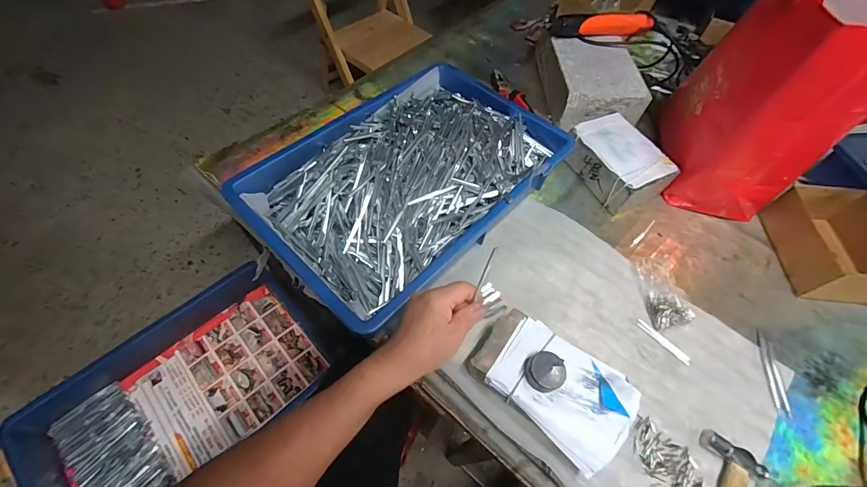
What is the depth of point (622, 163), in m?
0.567
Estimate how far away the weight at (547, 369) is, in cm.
39.4
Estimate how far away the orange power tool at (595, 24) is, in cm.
68.3
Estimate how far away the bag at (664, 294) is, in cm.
49.3
